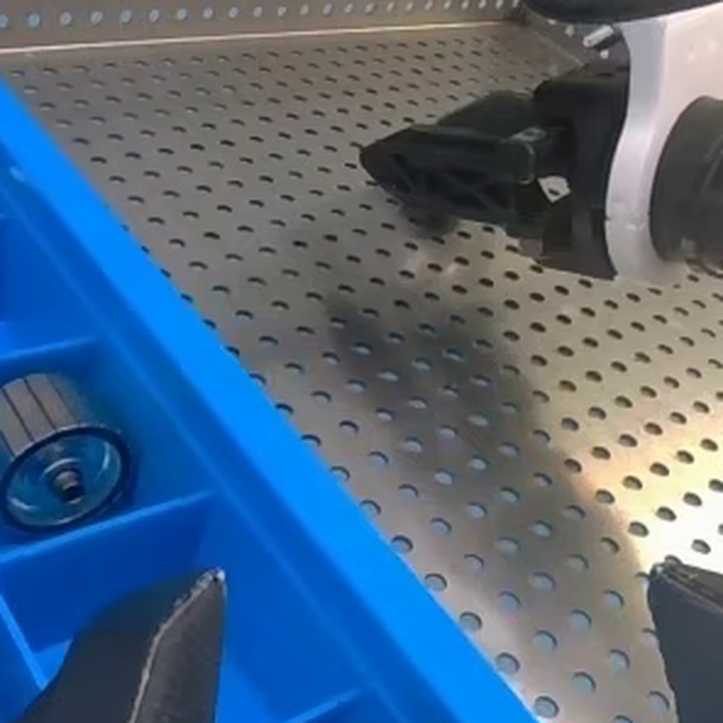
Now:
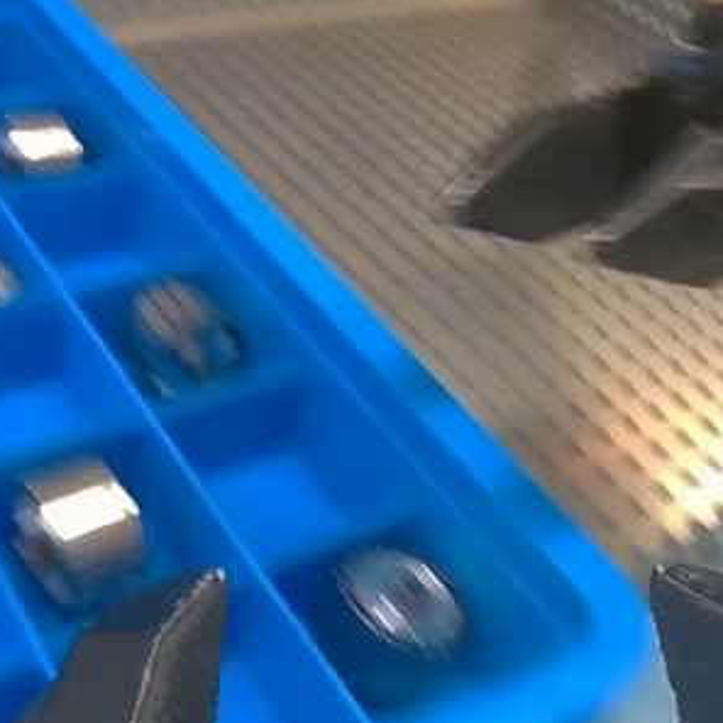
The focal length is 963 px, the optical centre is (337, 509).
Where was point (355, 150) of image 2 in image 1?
[284, 192]
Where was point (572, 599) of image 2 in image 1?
out of view
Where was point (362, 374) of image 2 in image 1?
[273, 513]
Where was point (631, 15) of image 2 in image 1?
[592, 50]
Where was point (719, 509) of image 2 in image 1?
hidden
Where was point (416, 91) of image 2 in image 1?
[356, 126]
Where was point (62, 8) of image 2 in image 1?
out of view
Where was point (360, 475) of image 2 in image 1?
[269, 640]
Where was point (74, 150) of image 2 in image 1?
out of view
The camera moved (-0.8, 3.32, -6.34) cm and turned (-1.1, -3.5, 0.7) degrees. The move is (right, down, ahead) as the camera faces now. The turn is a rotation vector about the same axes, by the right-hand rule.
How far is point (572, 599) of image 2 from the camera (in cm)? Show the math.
In image 1: out of view, so can't triangulate
Depth by eye ≈ 21.5 cm
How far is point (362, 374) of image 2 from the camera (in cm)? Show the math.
In image 1: (273, 513)
Lens distortion: small
Without the rotation = (273, 513) rotated by (1.1, 3.5, -0.7) degrees = (332, 495)
Parallax in y = 495 − 374 = 121 px
Pixels from centre = 495 − 509 = -14 px
Depth = (focal length × move down − pixels from centre × move ahead) ÷ parallax = (963 × 3.32 − (-14) × (-6.34)) ÷ 121 = (3197.16 − 88.76) ÷ 121 = 3108.4 ÷ 121 = 25.7 cm
